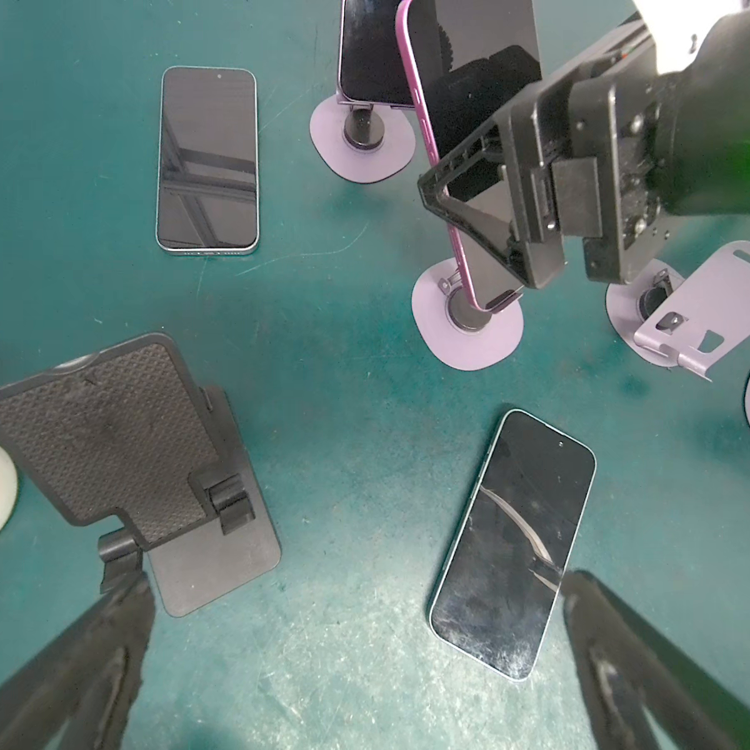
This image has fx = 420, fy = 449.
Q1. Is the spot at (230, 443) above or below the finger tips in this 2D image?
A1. above

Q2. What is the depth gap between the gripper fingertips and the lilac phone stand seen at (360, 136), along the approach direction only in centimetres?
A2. ~31.4 cm

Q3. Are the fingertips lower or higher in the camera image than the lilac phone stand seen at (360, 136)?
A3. lower

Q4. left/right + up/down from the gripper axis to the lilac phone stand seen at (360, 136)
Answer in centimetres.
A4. 0.9 cm to the right, 8.5 cm up

